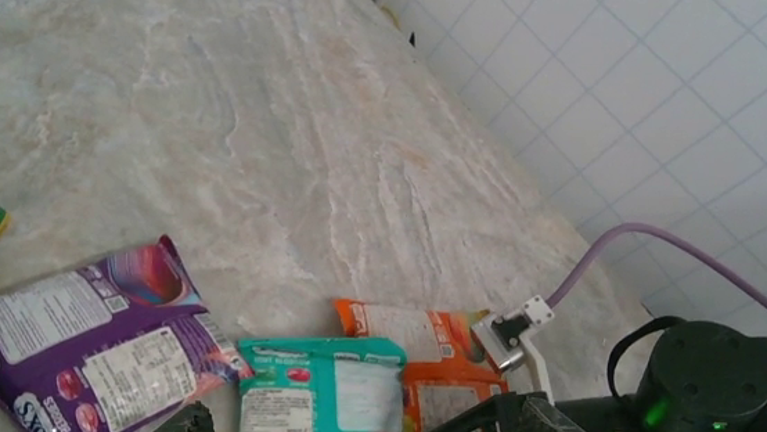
Q1. In the camera image, with column numbers increasing leftward, does the purple packet seen at (x=83, y=352) have a smaller or larger column number than the gripper?
A1. Larger

Q2. Suppose the picture is rotated 360 degrees. Which side of the gripper would the purple packet seen at (x=83, y=352) then be on, left or right?
A2. Left

